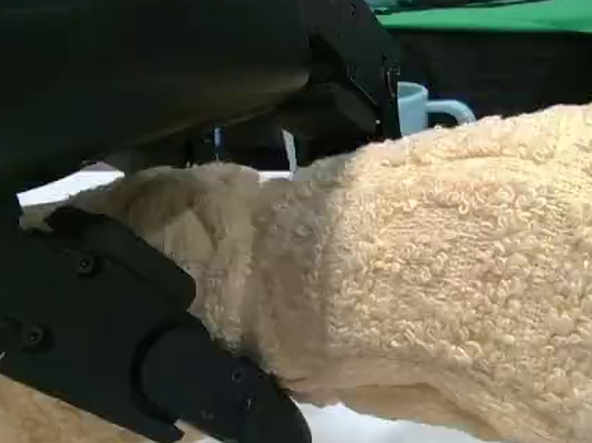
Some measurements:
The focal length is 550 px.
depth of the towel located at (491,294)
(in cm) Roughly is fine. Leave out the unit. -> 9
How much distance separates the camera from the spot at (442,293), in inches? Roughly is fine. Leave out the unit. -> 4
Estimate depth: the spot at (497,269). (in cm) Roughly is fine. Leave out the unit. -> 9
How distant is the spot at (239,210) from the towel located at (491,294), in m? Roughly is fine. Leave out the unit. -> 0.05
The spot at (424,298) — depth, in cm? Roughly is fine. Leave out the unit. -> 9
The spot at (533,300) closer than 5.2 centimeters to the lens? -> no
